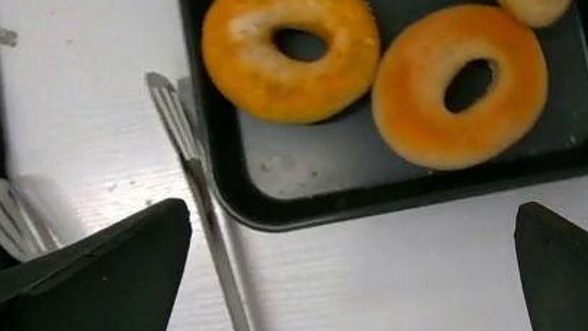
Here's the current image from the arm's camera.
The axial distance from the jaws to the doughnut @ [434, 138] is 4.4 in.
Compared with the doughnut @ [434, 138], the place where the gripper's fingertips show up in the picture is lower.
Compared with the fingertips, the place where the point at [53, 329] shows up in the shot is lower.
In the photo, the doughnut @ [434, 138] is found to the right of the gripper.
